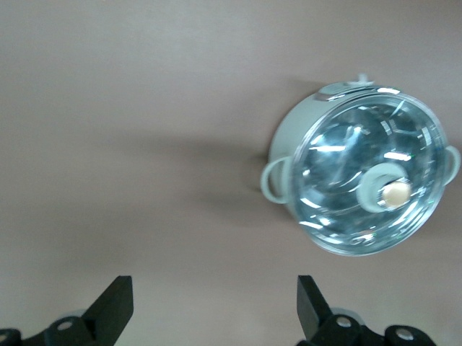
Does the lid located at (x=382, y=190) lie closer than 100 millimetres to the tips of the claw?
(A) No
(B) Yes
A
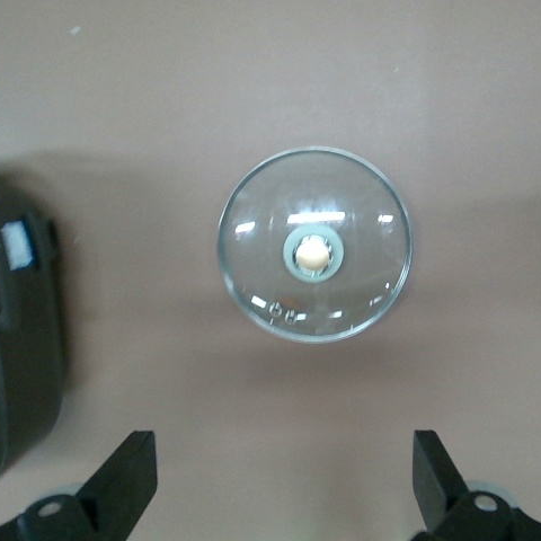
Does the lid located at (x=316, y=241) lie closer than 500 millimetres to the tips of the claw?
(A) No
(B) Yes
B
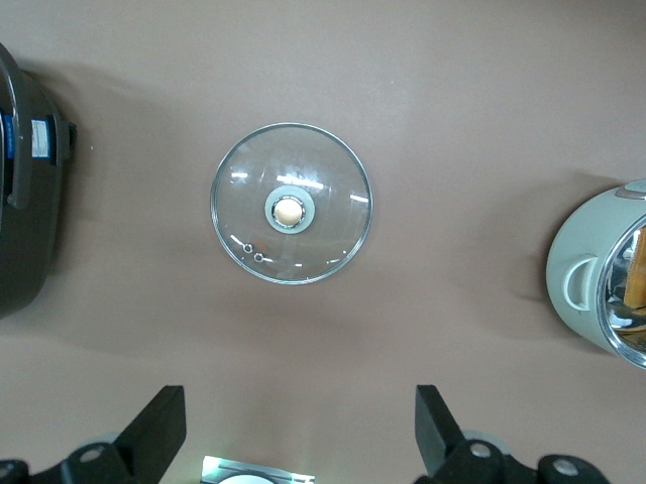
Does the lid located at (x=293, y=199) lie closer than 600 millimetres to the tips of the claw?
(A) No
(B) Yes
B
